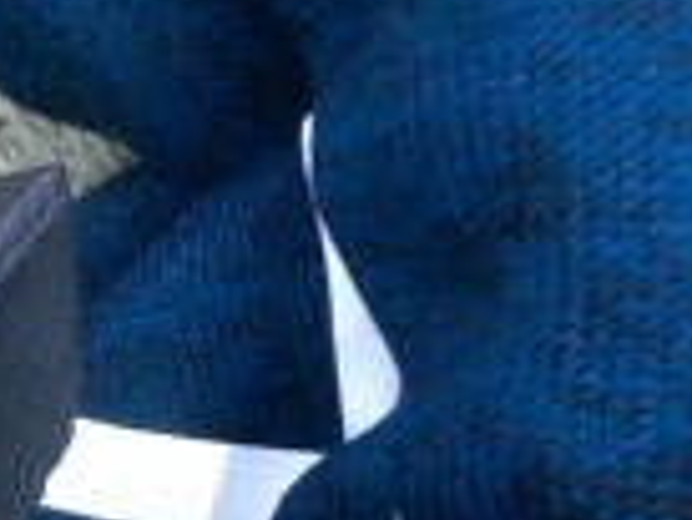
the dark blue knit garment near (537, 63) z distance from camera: 10 cm.
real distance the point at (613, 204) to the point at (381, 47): 3 cm.
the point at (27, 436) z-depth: 9 cm.
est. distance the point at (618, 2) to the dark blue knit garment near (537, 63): 1 cm.
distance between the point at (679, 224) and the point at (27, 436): 6 cm.
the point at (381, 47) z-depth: 10 cm.
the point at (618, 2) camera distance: 10 cm.
